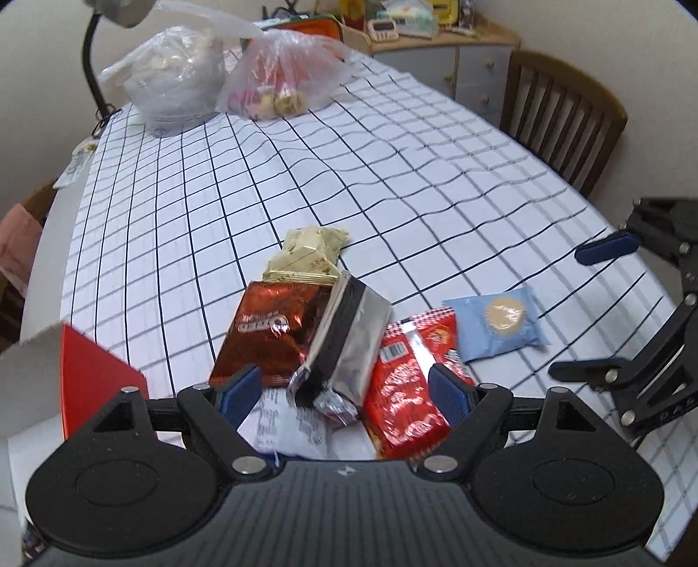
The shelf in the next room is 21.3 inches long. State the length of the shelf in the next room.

21.3 inches

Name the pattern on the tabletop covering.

Dark grid lines on white

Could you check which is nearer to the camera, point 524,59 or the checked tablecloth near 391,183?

checked tablecloth near 391,183

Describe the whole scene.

Several colourful wrapped packets lie in a loose group on a table, with a black gripper in the foreground. Two filled plastic bags sit at the far end of the table, and part of an open box is at the left. Another black gripper reaches in from the right, with a chair and a small cabinet behind.

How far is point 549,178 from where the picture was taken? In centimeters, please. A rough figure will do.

36

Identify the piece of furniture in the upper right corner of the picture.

It is a wooden chair with a slatted back.

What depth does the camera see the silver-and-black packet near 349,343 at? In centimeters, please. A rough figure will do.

21

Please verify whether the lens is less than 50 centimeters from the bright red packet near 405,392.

Yes

